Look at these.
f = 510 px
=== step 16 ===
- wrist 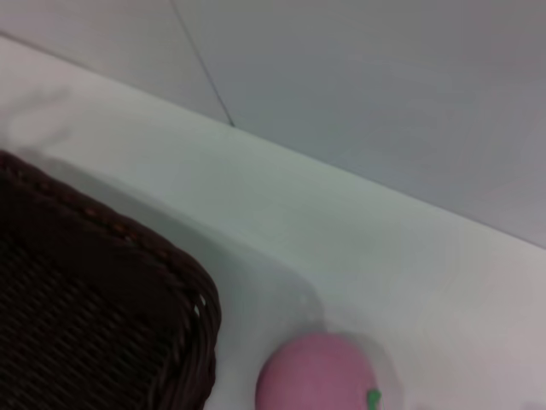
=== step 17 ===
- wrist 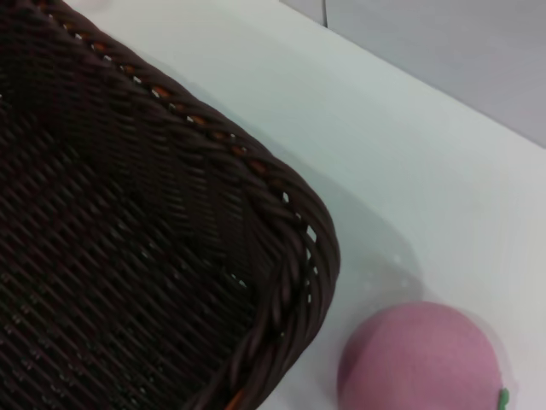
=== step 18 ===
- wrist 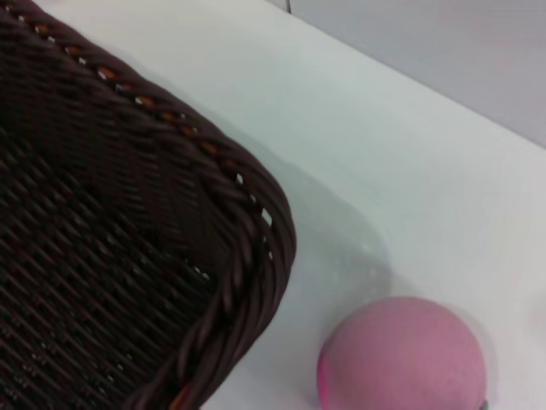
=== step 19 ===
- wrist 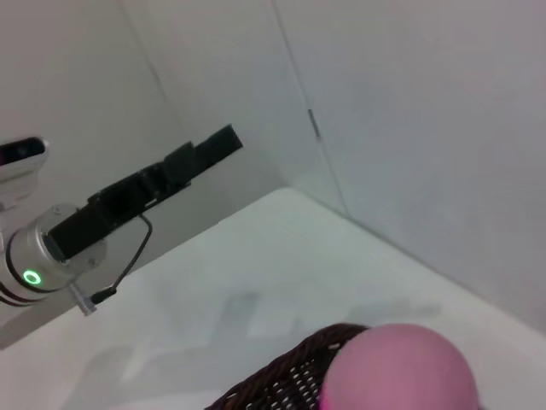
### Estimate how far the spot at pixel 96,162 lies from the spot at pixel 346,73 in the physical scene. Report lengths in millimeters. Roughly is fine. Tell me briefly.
714 mm

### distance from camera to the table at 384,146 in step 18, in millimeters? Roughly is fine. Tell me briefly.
Looks like 272 mm.

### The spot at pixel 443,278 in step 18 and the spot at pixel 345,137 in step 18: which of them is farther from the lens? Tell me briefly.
It would be the spot at pixel 345,137 in step 18.

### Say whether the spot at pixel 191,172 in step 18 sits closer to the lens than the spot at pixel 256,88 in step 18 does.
Yes.

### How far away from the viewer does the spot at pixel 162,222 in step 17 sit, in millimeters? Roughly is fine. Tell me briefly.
Close to 277 mm.

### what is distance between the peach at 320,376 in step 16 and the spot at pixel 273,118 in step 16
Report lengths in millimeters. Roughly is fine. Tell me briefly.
Somewhere around 175 mm.

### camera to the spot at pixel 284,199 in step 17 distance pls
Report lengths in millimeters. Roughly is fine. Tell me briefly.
The depth is 173 mm.

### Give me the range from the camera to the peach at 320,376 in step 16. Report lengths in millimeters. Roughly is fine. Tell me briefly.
It's about 279 mm away.

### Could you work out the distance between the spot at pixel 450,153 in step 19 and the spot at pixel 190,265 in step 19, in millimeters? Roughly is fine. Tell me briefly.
I'd say 431 mm.

